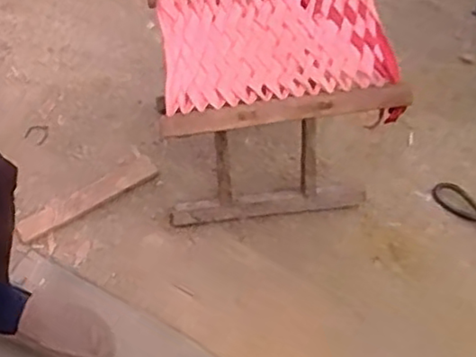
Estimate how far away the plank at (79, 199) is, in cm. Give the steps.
Edge pixels: (18, 238), (153, 163)
True span ≈ 26.4 cm
Span in the image = sqrt((153 - 18)^2 + (238 - 163)^2) = 154 px
Focal length ≈ 670 px
Depth = focal length * true span / span in the image = 670 * 26.4 / 154 = 114.9 cm
